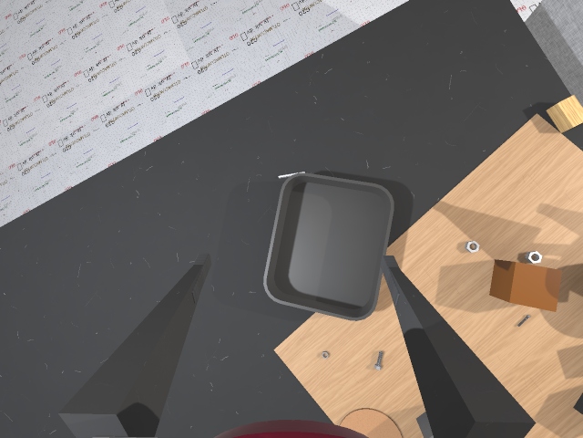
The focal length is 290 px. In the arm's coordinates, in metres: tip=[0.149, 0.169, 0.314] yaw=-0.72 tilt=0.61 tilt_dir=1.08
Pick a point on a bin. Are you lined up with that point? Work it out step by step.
Bin: pixel (329, 245)
Spot straight below the gripper: (324, 247)
Gap right in the picture ≈ 0.007 m
Gap up in the picture ≈ 0.004 m
Picture right, in the arm's axes = (cos(yaw), sin(yaw)) = (cos(-0.72), sin(-0.72)) = (0.752, -0.659)
Picture up, in the arm's axes = (-sin(yaw), cos(yaw)) = (0.659, 0.752)
Move = gap right × picture right + gap up × picture up = 0.007 × (0.752, -0.659) + 0.004 × (0.659, 0.752) = (0.008, -0.002) m
Goal = tip + move = (0.149, 0.169) + (0.008, -0.002) = (0.157, 0.167) m
Length of the move = √(0.008² + (-0.002)²) = 0.008 m
Lined up (within 0.02 m)? 0.008 < 0.02, so yes
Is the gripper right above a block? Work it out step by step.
Block: pixel (526, 285)
Spot straight below the gripper: (324, 247)
Gap right in the picture ≈ 0.266 m
Gap up in the picture ≈ -0.042 m
Picture right, in the arm's axes = (cos(yaw), sin(yaw)) = (cos(-0.72), sin(-0.72)) = (0.752, -0.659)
Picture up, in the arm's axes = (-sin(yaw), cos(yaw)) = (0.659, 0.752)
Move = gap right × picture right + gap up × picture up = 0.266 × (0.752, -0.659) + (-0.042) × (0.659, 0.752) = (0.172, -0.207) m
Goal = tip + move = (0.149, 0.169) + (0.172, -0.207) = (0.321, -0.038) m
Length of the move = √(0.172² + (-0.207)²) = 0.269 m
Lined up (within 0.02 m)? 0.269 ≥ 0.02, so no
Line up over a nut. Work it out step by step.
Nut: pixel (475, 246)
Spot straight below the gripper: (324, 247)
Gap right in the picture ≈ 0.226 m
Gap up in the picture ≈ 0.006 m
Picture right, in the arm's axes = (cos(yaw), sin(yaw)) = (cos(-0.72), sin(-0.72)) = (0.752, -0.659)
Picture up, in the arm's axes = (-sin(yaw), cos(yaw)) = (0.659, 0.752)
Move = gap right × picture right + gap up × picture up = 0.226 × (0.752, -0.659) + 0.006 × (0.659, 0.752) = (0.174, -0.144) m
Goal = tip + move = (0.149, 0.169) + (0.174, -0.144) = (0.323, 0.025) m
Length of the move = √(0.174² + (-0.144)²) = 0.226 m
Already lined up (within 0.02 m)? 0.226 ≥ 0.02, so no
